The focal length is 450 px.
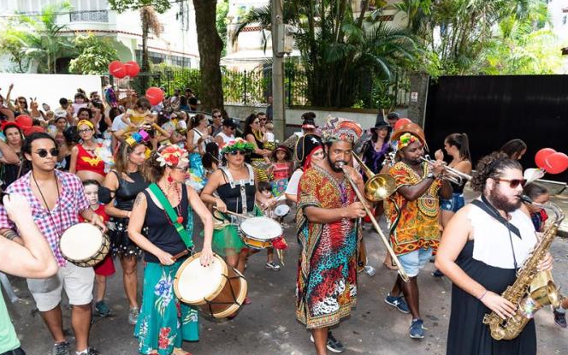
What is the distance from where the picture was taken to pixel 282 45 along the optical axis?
977 centimetres

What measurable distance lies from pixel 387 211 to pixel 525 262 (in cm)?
216

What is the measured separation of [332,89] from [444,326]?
1065 cm

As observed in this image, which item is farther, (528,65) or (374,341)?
(528,65)

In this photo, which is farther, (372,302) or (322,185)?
(372,302)

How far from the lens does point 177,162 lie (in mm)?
3651

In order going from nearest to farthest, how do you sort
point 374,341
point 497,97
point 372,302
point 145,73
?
point 374,341
point 372,302
point 497,97
point 145,73

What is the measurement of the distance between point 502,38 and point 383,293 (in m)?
19.1

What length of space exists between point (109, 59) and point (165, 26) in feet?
35.4

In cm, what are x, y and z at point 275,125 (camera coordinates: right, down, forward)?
(-21, -118, 1029)

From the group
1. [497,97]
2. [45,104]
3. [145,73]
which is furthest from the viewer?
[145,73]

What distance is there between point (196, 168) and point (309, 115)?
2750 mm

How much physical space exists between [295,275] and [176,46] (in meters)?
36.0

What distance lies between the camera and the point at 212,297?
11.2 ft

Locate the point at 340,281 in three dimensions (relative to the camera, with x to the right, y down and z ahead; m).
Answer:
(0.47, 0.87, 3.76)

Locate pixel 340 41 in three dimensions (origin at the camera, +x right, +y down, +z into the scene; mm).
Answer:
(1722, -4183, 13965)

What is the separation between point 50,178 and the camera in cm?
356

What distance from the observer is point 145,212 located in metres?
3.64

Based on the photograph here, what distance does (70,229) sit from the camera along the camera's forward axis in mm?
3462

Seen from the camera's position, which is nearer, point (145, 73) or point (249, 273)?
point (249, 273)

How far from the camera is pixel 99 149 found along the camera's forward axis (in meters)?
5.90

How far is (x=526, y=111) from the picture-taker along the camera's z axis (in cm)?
1089

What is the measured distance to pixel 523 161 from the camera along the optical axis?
1124 centimetres
